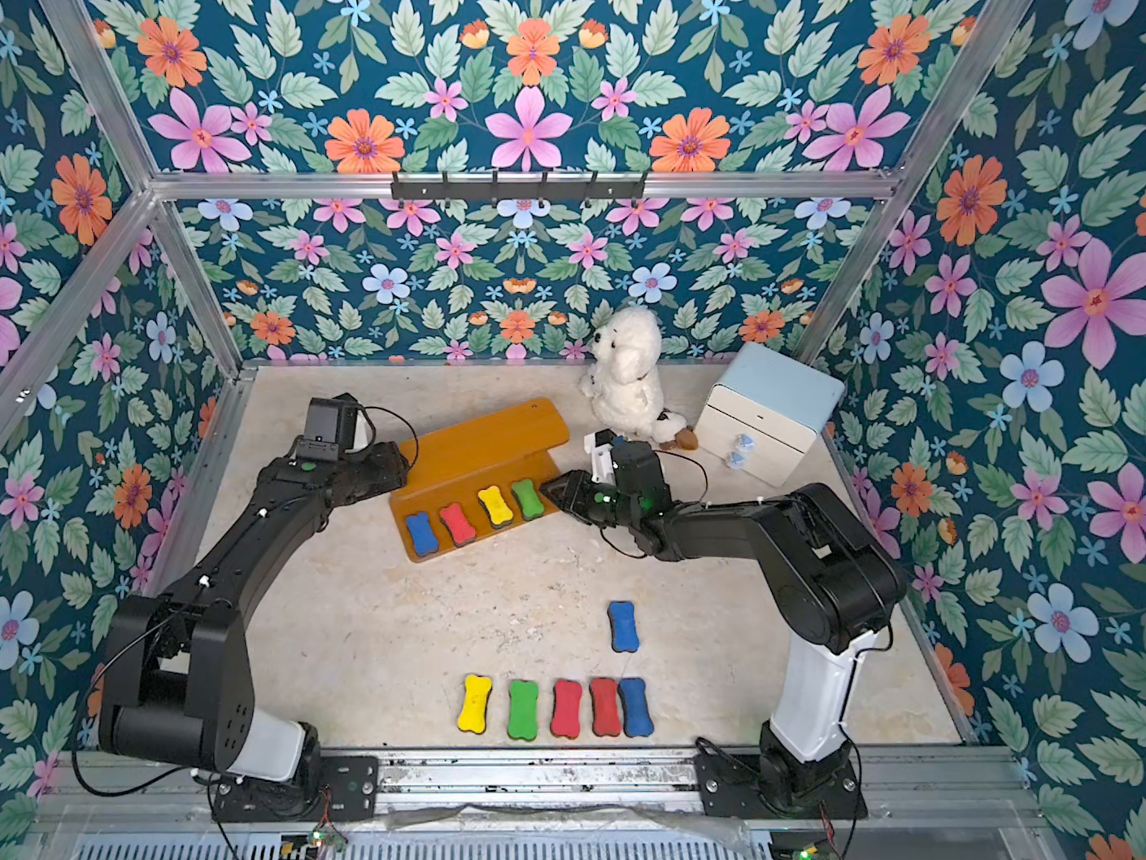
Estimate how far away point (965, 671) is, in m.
0.852
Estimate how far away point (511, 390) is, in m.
1.193
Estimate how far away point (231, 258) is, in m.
1.075
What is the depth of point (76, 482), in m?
0.831
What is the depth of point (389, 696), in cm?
83.2
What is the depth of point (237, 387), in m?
1.223
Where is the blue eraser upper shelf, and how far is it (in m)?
(638, 719), 0.788 m
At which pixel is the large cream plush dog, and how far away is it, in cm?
(625, 378), 99.0 cm
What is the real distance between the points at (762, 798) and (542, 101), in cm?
97.2
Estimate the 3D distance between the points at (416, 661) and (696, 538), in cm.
43.8
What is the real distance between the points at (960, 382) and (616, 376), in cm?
48.9
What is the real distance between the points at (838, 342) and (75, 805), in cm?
140.8
